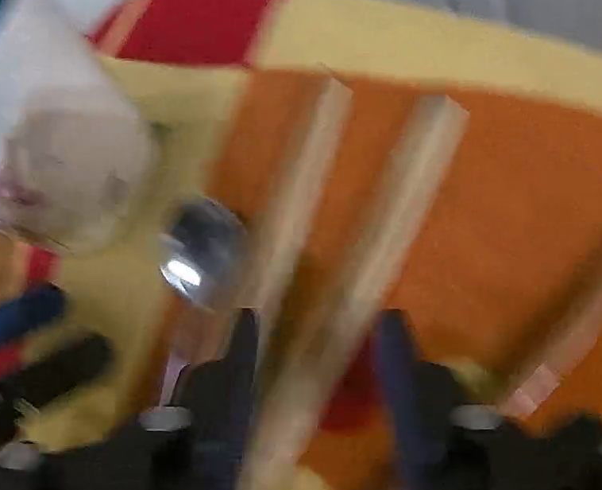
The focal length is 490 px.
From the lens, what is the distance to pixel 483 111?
17.5 cm

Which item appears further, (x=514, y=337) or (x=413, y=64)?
(x=413, y=64)

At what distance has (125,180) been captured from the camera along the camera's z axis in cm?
22.0

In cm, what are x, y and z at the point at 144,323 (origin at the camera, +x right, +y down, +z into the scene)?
(-6.8, 3.5, 20.5)

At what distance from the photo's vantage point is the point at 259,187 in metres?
0.205

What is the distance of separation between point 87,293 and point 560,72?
0.236m

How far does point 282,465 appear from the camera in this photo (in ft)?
0.515

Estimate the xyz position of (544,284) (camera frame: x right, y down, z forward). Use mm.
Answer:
(79, 14, 146)

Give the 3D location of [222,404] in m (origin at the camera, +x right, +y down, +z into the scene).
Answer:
(-0.015, 0.031, 0.089)

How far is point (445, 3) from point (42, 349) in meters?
0.594

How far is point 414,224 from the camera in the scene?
6.74 inches

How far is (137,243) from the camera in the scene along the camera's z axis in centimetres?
22.3

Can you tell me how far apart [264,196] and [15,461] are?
0.149 m

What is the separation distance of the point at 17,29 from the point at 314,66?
0.133 meters

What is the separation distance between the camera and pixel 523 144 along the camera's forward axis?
164 mm

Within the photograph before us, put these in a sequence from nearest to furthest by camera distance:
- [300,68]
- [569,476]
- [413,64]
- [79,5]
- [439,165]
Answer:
[569,476] → [439,165] → [413,64] → [300,68] → [79,5]

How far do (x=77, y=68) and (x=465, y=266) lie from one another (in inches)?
6.70

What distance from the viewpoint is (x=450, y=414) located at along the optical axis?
8.4cm

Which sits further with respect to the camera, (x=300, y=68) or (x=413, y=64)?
(x=300, y=68)

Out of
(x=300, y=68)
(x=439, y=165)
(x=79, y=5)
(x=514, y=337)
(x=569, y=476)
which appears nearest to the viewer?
(x=569, y=476)

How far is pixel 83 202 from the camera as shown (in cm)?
20.5

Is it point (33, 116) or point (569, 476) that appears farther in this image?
point (33, 116)

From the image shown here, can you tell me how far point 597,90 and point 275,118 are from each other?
5.49 inches
